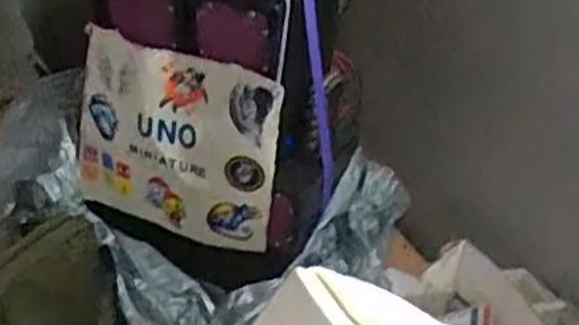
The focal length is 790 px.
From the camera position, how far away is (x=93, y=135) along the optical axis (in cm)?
105.3

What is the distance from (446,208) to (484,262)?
0.295 meters

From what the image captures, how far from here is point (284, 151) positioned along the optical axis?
3.216 feet

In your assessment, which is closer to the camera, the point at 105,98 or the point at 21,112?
the point at 105,98

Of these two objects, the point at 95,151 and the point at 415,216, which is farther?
the point at 415,216

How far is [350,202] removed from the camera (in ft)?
3.537

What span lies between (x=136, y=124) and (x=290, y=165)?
0.672ft

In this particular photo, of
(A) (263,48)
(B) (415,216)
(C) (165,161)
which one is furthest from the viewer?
(B) (415,216)

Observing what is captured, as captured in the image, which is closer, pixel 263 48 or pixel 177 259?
pixel 263 48

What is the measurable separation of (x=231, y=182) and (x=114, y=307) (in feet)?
0.751

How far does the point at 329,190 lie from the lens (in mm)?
1043

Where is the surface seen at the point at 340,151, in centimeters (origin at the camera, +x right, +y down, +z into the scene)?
(7.0, -1.6, 109.7)

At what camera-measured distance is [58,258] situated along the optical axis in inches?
34.78

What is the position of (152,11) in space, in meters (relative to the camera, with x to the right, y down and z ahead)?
(-0.184, -0.204, 1.042)

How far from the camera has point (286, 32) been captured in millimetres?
895

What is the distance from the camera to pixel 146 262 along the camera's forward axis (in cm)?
105.7

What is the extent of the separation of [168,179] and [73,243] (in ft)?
0.572

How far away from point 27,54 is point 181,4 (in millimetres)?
850

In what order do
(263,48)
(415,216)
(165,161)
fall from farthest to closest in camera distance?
(415,216)
(165,161)
(263,48)

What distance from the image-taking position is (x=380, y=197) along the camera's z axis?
108.8 centimetres

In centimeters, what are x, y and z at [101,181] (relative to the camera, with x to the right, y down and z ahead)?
(-25.8, 2.6, 106.5)

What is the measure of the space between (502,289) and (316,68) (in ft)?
1.151

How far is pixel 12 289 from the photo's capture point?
865 mm
